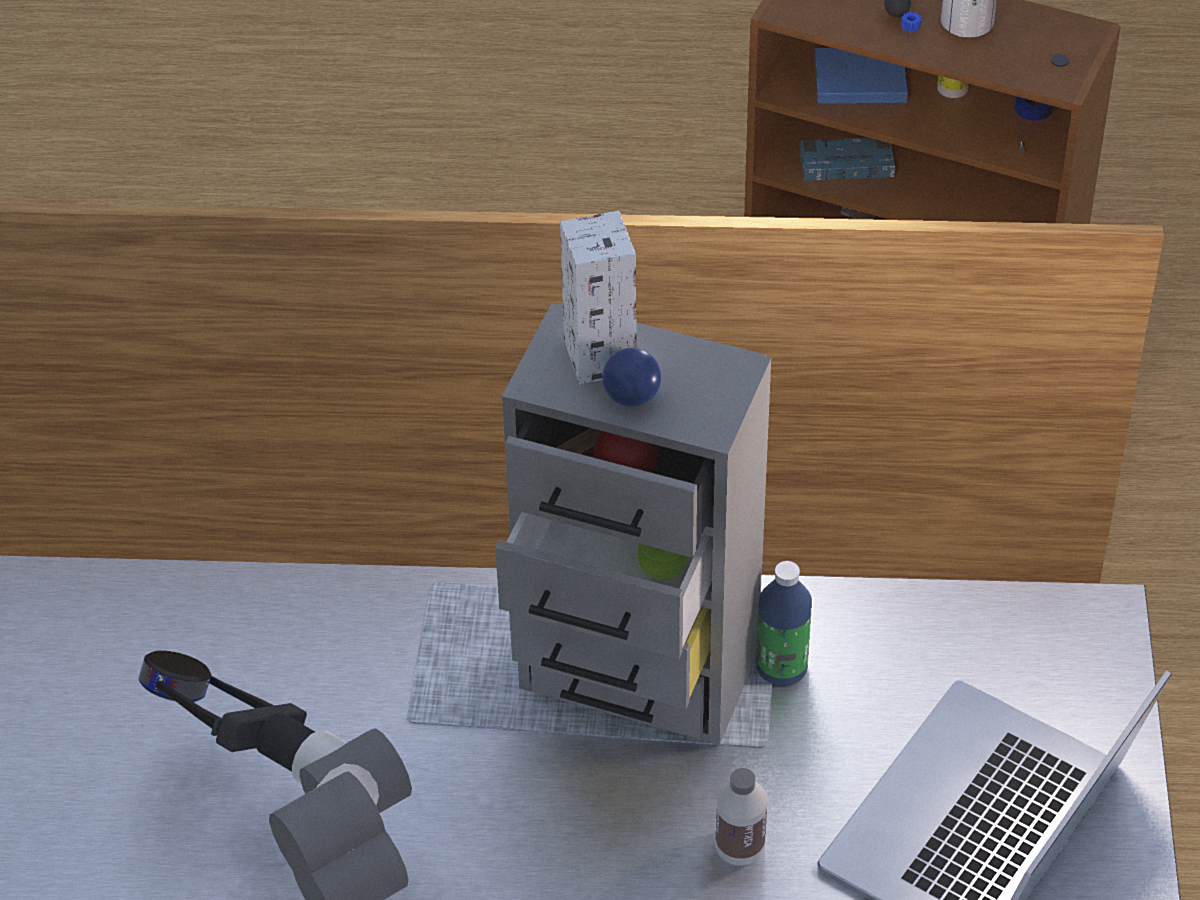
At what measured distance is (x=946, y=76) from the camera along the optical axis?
410.2 centimetres

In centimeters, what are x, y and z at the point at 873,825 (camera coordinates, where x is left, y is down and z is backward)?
(-33.5, 45.9, -339.3)

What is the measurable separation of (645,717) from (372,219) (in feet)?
2.543

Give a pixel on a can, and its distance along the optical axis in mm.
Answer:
(175, 674), 3376 mm

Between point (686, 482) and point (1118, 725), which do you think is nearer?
point (686, 482)

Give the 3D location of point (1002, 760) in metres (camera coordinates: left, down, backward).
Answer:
(-0.501, 0.387, -3.455)

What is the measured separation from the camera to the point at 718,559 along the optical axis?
3.227 metres

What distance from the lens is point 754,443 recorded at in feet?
10.562

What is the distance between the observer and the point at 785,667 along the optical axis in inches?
138.74

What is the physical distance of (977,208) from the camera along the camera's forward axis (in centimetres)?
434.8

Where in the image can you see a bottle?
(741, 819)

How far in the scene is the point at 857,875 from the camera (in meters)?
3.345

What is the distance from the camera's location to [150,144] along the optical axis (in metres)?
5.202

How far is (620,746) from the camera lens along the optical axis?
349.4cm

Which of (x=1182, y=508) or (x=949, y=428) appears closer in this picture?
(x=949, y=428)

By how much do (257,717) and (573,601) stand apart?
1.359 feet

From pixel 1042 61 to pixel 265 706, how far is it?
1556 mm

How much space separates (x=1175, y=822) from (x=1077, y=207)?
37.39 inches

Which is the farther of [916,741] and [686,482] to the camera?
[916,741]
